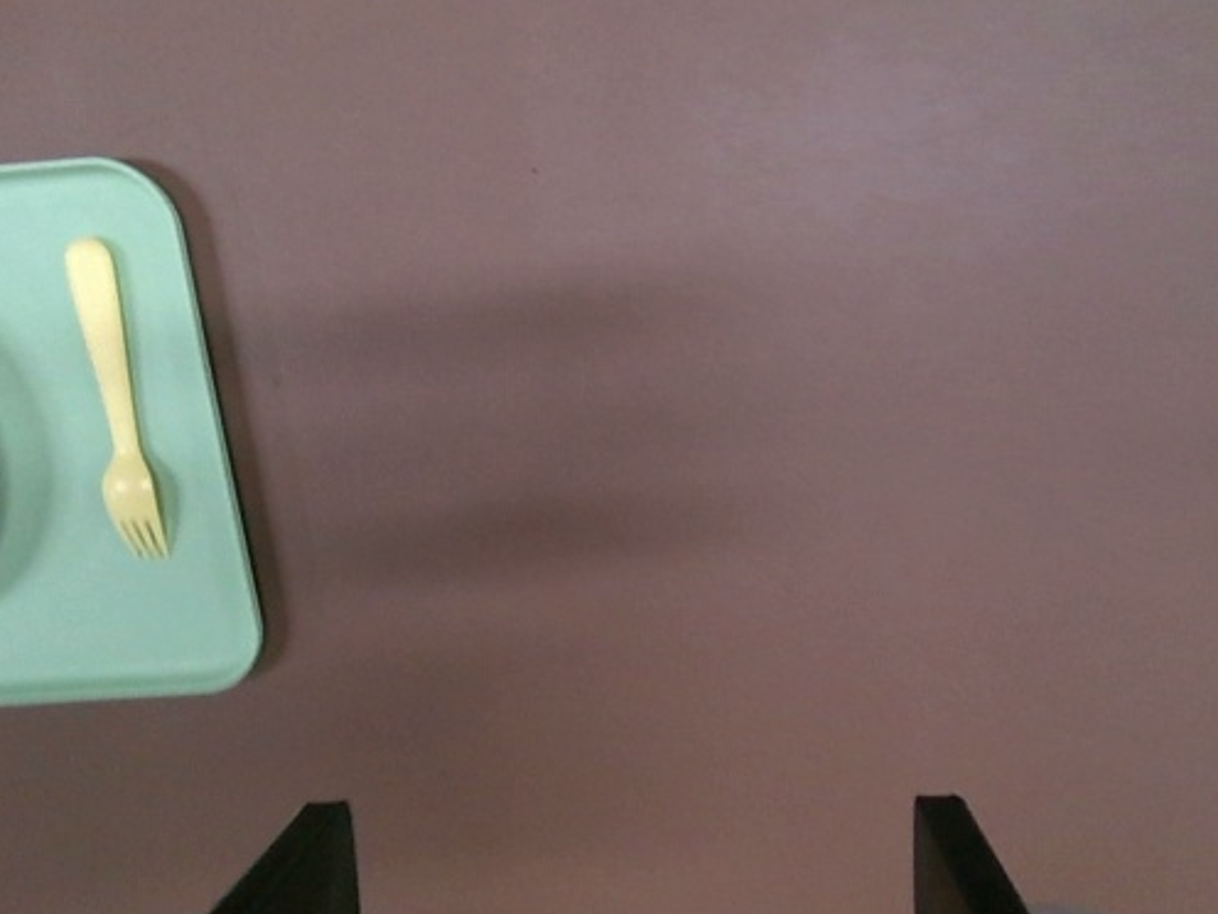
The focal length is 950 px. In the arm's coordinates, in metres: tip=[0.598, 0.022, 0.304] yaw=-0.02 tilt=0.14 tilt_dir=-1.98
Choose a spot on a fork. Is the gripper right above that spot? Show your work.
Fork: pixel (89, 266)
Spot straight below the gripper: (702, 437)
Offset right in the picture ≈ -0.285 m
Offset up in the picture ≈ 0.085 m
Picture right, in the arm's axes = (cos(yaw), sin(yaw)) = (cos(-0.02), sin(-0.02)) = (1.000, -0.020)
Picture up, in the arm's axes = (-sin(yaw), cos(yaw)) = (0.020, 1.000)
Move = offset right × picture right + offset up × picture up = -0.285 × (1.000, -0.020) + 0.085 × (0.020, 1.000) = (-0.283, 0.091) m
New position = tip + move = (0.598, 0.022) + (-0.283, 0.091) = (0.315, 0.113) m
Length of the move = √((-0.283)² + 0.091²) = 0.297 m
Lined up (within 0.02 m)? 0.297 ≥ 0.02, so no
